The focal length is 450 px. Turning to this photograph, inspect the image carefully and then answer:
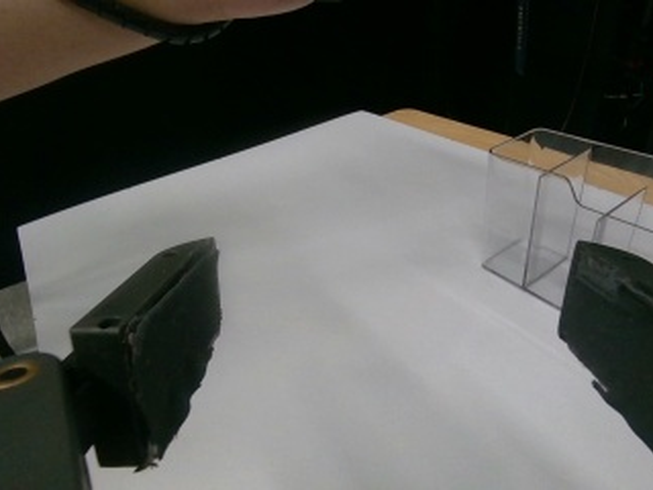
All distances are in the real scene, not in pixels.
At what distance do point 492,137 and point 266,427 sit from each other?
50.1 centimetres

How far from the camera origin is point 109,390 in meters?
0.067

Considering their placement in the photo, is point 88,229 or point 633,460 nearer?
point 633,460

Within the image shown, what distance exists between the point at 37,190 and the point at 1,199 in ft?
0.280

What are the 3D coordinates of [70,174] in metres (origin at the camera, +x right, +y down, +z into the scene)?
(-0.669, -0.185, 1.186)

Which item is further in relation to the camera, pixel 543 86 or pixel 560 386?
pixel 543 86

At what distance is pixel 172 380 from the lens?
7.7cm

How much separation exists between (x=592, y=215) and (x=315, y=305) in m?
0.202

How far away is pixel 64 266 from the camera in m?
0.443

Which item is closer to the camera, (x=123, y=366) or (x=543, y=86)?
(x=123, y=366)

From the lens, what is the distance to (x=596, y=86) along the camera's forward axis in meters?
1.341

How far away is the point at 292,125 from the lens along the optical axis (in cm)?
138.4

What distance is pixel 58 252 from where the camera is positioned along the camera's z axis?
0.469 metres

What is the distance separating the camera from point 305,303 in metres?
0.353

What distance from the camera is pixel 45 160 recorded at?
3.767 ft

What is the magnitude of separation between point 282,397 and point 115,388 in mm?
228

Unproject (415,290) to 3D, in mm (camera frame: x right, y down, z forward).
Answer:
(70, 36, 348)

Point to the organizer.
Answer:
(611, 217)
